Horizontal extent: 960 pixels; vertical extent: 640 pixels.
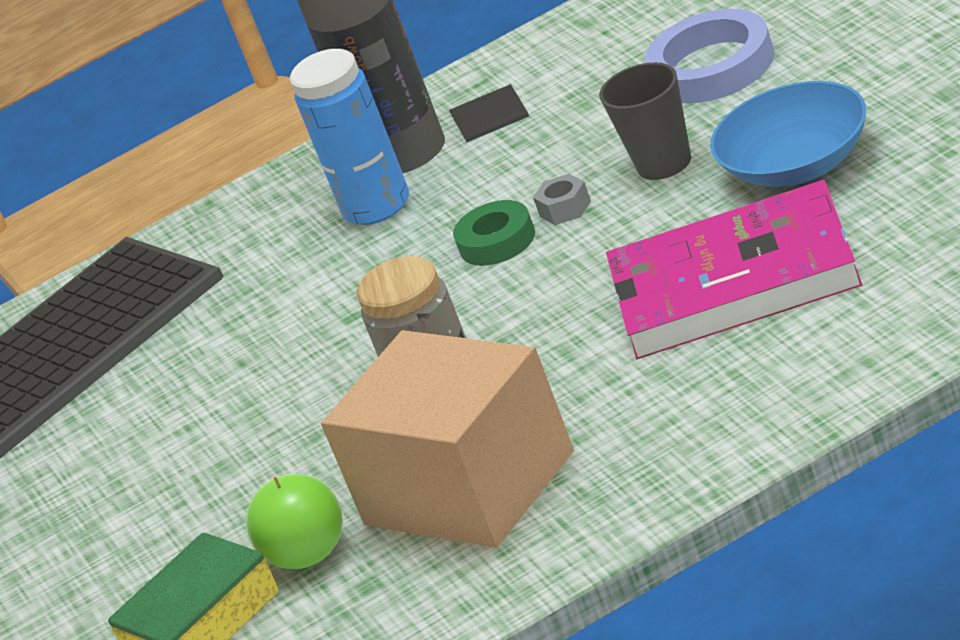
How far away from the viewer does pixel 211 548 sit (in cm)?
249.1

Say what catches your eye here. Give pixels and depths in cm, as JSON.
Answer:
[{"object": "book", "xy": [732, 269], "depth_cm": 259.9}]

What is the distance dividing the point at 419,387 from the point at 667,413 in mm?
192

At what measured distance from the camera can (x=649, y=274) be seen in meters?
2.63

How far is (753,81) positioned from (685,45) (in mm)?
92

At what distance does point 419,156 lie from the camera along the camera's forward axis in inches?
114.78

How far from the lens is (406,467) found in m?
2.44

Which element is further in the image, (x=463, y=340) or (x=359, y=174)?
(x=359, y=174)

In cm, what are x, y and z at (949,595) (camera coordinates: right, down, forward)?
(51.4, 30.2, 371.2)

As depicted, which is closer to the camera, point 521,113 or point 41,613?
point 41,613

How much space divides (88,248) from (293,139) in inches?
10.90

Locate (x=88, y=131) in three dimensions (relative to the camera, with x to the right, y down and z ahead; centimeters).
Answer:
(-60.3, -29.0, 521.5)

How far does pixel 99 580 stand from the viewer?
8.435 ft

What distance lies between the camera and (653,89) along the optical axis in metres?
2.79

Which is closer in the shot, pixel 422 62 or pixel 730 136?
pixel 730 136

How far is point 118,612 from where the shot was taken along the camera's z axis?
2462mm

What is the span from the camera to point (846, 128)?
273.3 cm

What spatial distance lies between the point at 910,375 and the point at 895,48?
1.509ft
